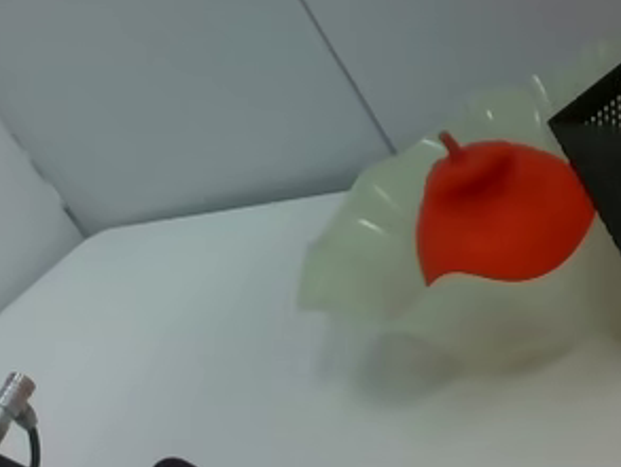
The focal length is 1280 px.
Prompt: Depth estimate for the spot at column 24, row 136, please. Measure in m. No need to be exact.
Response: 1.08

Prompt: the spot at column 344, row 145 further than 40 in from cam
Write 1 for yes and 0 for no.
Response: 0

